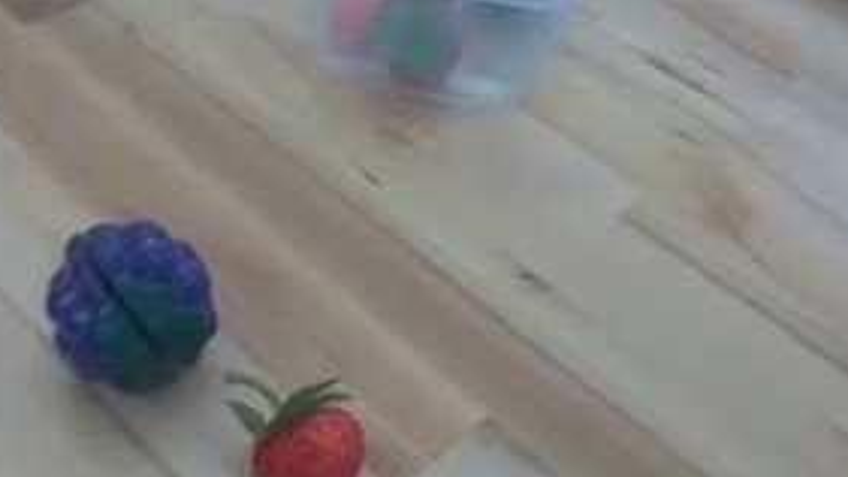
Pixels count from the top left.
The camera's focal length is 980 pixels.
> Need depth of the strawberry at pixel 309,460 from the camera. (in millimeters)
269 millimeters
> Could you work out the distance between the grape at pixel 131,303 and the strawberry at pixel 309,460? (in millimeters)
66 millimeters
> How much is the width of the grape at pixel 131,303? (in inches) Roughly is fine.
2 inches
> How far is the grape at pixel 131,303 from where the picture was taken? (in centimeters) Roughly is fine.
27 centimeters
